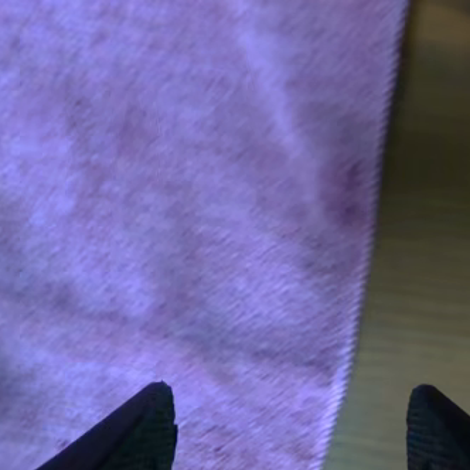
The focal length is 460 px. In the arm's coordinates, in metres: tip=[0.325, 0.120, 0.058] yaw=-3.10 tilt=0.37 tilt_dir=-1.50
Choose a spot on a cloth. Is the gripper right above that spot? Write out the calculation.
Cloth: at (111, 150)
Spot straight below the gripper: (290, 342)
Gap right in the picture ≈ -0.062 m
Gap up in the picture ≈ 0.066 m
Picture right, in the arm's axes = (cos(yaw), sin(yaw)) = (cos(-3.10), sin(-3.10)) = (-0.999, -0.042)
Picture up, in the arm's axes = (-sin(yaw), cos(yaw)) = (0.042, -0.999)
Move = gap right · picture right + gap up · picture up = -0.062 · (-0.999, -0.042) + 0.066 · (0.042, -0.999) = (0.065, -0.063) m
Goal = tip + move = (0.325, 0.120) + (0.065, -0.063) = (0.390, 0.057) m
Distance to move = √(0.065² + (-0.063)²) = 0.091 m
Lined up (within 0.02 m)? 0.091 ≥ 0.02, so no
